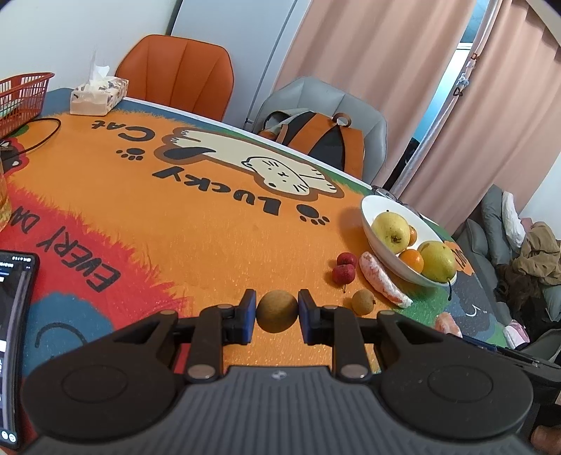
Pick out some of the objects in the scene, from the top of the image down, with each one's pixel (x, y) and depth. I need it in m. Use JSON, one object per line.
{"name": "orange chair", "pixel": [194, 76], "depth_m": 0.869}
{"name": "gray chair", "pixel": [311, 93], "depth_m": 0.857}
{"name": "tissue box", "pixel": [98, 98], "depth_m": 0.357}
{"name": "orange and black backpack", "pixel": [332, 141], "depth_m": 0.793}
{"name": "white bowl", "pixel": [371, 205], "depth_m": 0.417}
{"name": "yellow pear", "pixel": [391, 228], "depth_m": 0.329}
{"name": "orange fruit", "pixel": [411, 257], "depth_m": 0.327}
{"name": "red round fruit", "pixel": [346, 258], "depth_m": 0.302}
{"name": "yellow pear", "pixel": [440, 265], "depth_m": 0.327}
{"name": "red round fruit", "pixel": [342, 274], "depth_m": 0.281}

